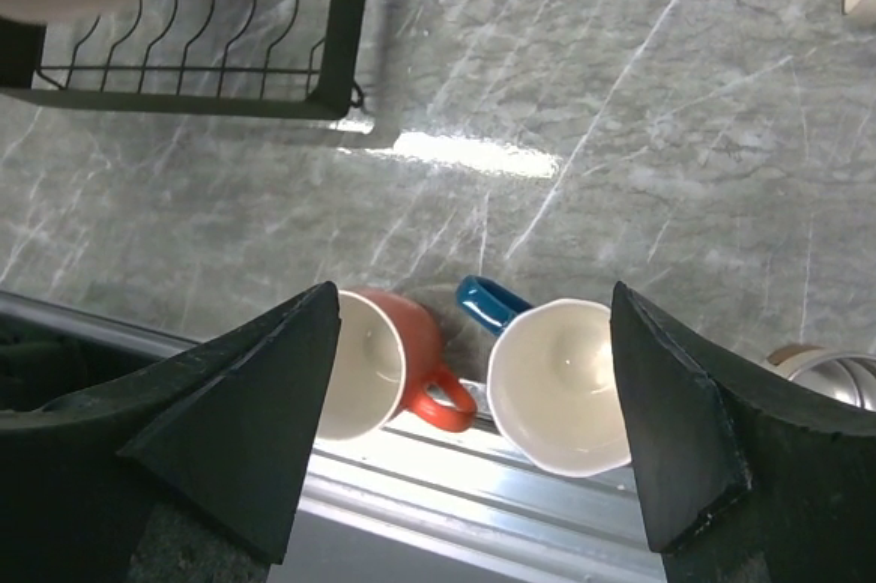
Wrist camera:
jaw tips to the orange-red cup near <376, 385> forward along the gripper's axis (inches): 3.4
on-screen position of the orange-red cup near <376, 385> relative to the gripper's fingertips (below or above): below
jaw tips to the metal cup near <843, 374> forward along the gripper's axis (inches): 3.1
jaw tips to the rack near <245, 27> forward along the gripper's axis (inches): 13.1
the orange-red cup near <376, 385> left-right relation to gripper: left
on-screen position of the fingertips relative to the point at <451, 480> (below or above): above
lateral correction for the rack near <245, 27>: left
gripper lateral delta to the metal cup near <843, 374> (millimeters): right: 216
